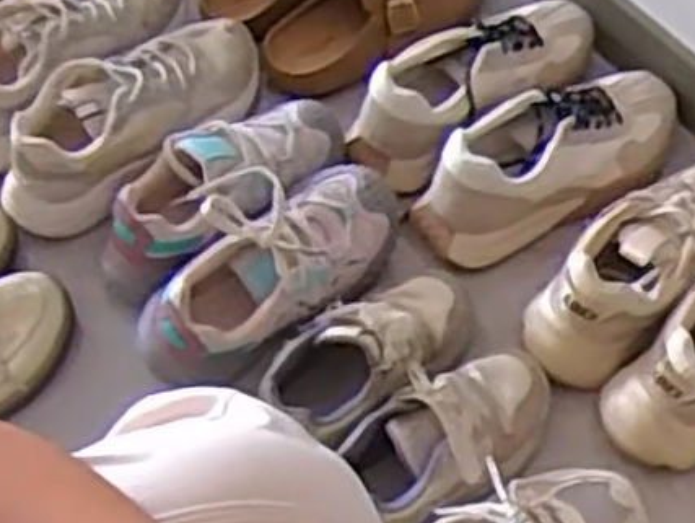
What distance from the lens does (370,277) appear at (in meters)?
0.93

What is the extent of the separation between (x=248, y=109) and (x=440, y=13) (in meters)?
0.20

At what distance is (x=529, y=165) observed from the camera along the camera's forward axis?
935 mm

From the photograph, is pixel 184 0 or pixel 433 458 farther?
pixel 184 0

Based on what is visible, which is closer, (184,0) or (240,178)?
(240,178)

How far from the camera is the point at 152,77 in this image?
999 millimetres

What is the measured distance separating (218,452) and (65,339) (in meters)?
0.56

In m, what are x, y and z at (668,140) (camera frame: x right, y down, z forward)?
(0.275, -0.103, 1.005)

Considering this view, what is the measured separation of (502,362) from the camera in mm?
882

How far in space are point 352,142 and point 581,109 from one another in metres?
0.20

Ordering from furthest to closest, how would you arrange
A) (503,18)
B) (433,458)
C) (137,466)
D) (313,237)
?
(503,18) → (313,237) → (433,458) → (137,466)

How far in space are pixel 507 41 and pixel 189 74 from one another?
0.896 feet

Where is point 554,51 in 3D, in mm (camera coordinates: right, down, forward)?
(180, -182, 1018)

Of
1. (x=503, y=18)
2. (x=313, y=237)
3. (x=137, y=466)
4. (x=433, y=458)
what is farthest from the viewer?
(x=503, y=18)

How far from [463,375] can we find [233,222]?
0.673 feet

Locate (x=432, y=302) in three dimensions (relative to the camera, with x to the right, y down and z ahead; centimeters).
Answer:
(6.5, 3.2, 90.1)

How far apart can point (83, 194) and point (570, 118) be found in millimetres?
400

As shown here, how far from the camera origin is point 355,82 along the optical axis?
1.06 m

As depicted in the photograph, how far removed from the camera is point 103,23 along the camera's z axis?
3.419ft

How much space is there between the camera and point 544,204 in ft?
3.15

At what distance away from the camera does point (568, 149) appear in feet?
3.09

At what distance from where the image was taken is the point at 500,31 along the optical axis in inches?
39.36

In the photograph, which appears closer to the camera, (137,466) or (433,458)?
(137,466)
